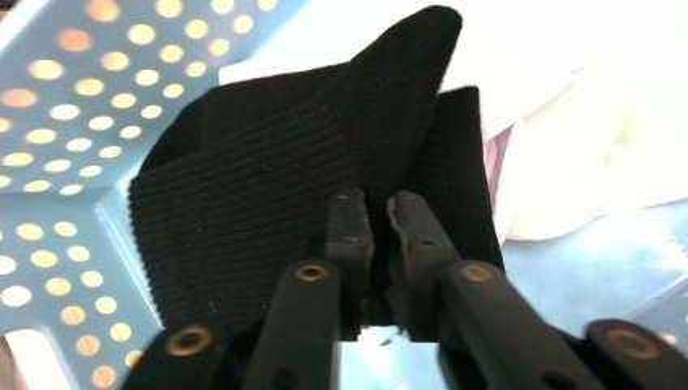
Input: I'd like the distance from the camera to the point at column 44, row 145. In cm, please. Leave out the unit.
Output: 14.6
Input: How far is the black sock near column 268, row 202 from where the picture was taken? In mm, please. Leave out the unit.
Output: 128
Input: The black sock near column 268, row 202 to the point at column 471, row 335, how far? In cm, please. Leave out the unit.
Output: 8.8
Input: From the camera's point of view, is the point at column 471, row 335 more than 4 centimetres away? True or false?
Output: True.
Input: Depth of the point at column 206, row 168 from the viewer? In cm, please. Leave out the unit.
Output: 14.0
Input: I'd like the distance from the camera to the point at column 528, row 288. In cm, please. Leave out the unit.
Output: 14.4
